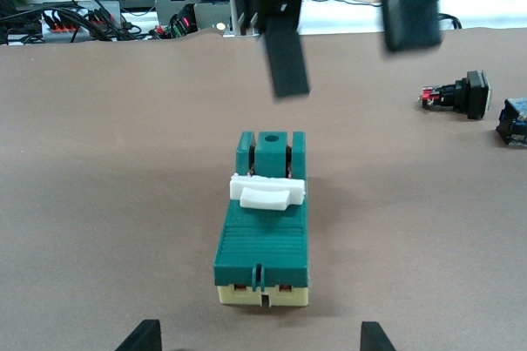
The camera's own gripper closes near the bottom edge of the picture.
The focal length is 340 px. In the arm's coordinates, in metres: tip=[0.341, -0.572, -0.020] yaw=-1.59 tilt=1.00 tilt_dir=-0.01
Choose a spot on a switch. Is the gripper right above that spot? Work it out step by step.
Switch: at (263, 245)
Where the gripper would land: (260, 340)
Offset right in the image ≈ 0.003 m
Offset up in the image ≈ 0.028 m
Image right, in the arm's axes = (cos(yaw), sin(yaw)) = (cos(-1.59), sin(-1.59)) = (-0.019, -1.000)
Image up, in the arm's axes = (-sin(yaw), cos(yaw)) = (1.000, -0.019)
Move = offset right × image right + offset up × image up = 0.003 × (-0.019, -1.000) + 0.028 × (1.000, -0.019) = (0.028, -0.004) m
Target = tip + move = (0.341, -0.572) + (0.028, -0.004) = (0.369, -0.576) m
Distance to move = √(0.028² + (-0.004)²) = 0.028 m
Lined up (within 0.02 m)? 0.028 ≥ 0.02, so no
